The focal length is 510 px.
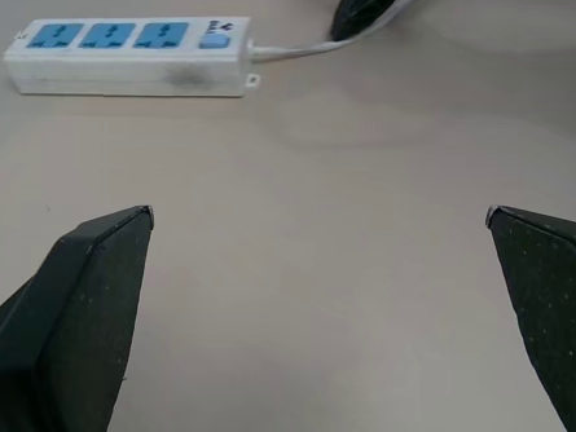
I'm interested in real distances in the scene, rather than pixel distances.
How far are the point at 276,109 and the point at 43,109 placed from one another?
171 mm

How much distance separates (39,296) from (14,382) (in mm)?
12

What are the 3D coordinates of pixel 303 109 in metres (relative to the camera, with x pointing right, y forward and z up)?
(0.010, 0.339, 0.072)

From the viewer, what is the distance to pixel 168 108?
35.0 cm

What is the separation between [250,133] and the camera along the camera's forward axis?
327 millimetres

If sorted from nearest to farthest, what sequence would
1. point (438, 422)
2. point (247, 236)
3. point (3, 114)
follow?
point (438, 422) < point (247, 236) < point (3, 114)

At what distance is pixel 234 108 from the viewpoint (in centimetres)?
34.4

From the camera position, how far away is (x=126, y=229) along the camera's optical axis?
8.8 cm

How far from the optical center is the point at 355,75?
358 millimetres

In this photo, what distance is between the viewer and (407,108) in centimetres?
33.4

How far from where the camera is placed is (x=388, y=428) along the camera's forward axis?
208 mm

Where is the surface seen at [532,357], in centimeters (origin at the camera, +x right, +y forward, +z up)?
(4.3, 9.2, -2.5)

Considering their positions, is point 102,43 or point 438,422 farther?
point 102,43

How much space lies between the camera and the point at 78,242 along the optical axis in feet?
0.250

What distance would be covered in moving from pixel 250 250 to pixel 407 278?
0.080 metres

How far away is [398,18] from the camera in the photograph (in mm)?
399

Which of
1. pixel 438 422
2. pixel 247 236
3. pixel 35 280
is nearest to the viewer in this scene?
pixel 35 280

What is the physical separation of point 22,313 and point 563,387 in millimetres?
80

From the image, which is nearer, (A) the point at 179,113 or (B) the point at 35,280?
(B) the point at 35,280

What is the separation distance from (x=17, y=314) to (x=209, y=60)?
0.291 meters

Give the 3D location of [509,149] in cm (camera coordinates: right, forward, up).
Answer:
(13.3, 30.8, 4.0)
